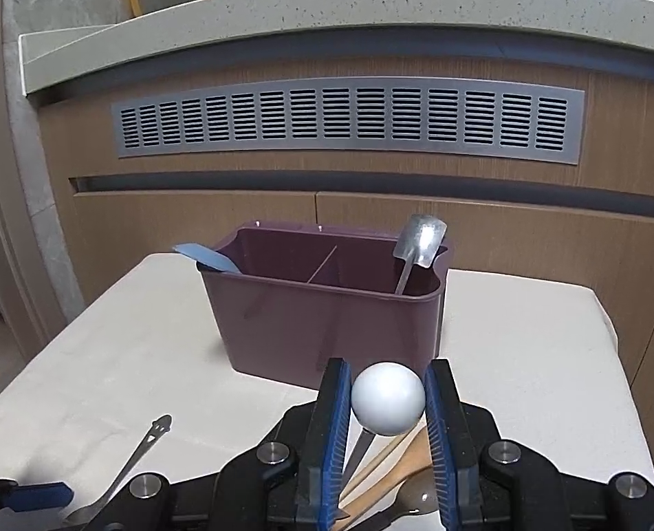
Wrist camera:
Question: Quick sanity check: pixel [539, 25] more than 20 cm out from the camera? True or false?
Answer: true

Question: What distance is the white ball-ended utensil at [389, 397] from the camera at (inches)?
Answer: 4.3 in

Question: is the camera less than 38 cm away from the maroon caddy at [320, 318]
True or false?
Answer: true

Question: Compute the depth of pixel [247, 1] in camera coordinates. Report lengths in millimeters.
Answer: 382 mm

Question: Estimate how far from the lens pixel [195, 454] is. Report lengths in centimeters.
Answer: 28.6 cm

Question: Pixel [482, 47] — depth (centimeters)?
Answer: 35.8 cm

